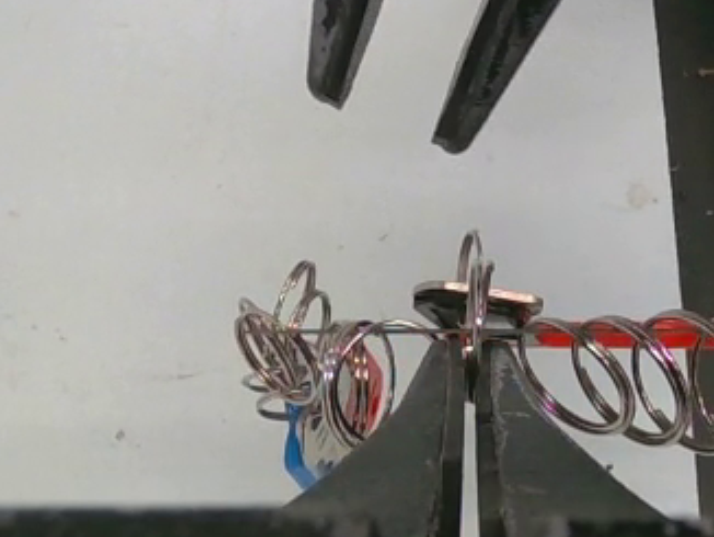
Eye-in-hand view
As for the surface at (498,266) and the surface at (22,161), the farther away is the surface at (22,161).
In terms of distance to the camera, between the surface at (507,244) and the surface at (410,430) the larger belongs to the surface at (507,244).
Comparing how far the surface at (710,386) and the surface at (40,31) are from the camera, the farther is the surface at (40,31).
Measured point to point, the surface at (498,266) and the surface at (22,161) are 10 in apart.
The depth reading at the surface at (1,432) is 16 in.
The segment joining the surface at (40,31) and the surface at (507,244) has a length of 12 in.
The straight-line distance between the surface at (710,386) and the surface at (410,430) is 11 in.
